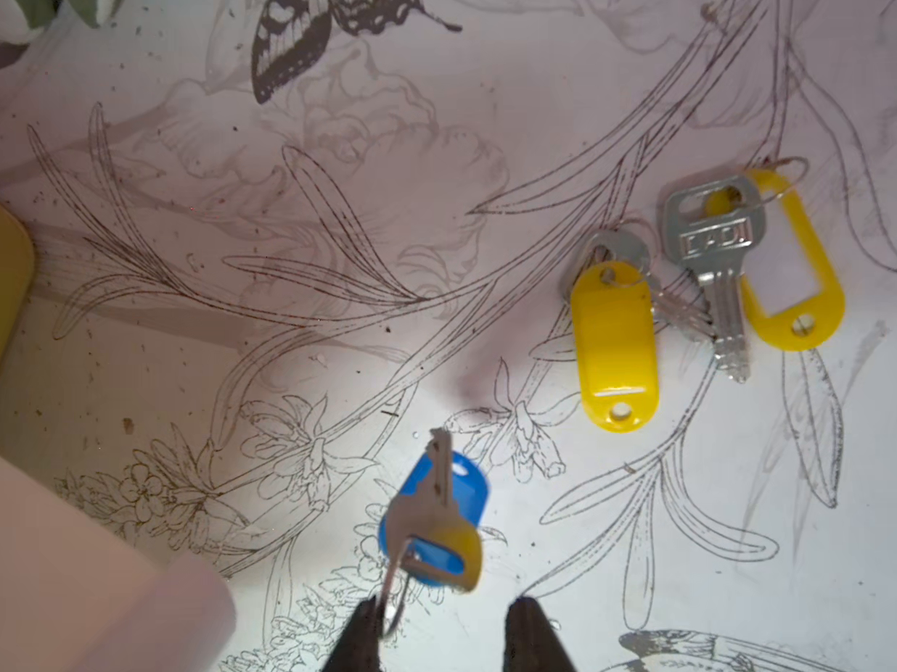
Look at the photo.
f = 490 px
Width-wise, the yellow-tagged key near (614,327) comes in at 0.9 inches.
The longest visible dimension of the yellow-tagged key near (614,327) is 1.9 inches.
